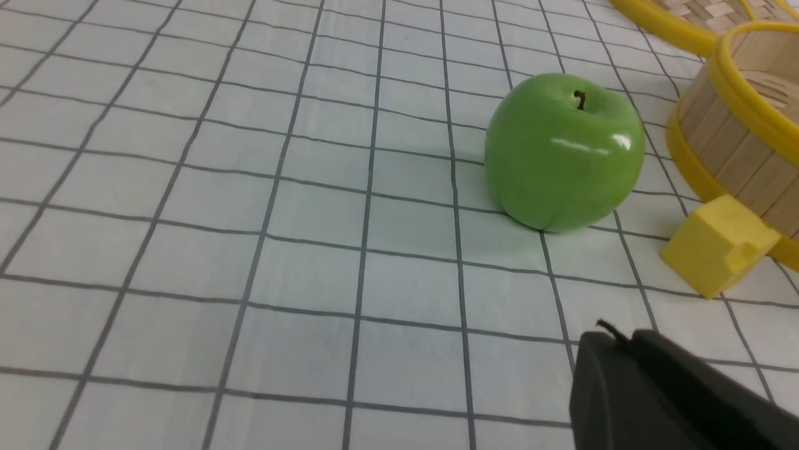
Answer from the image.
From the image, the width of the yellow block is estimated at 47 mm.
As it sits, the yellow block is 35 mm tall.
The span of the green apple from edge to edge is 76 mm.
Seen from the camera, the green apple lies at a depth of 262 mm.
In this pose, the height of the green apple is 69 mm.
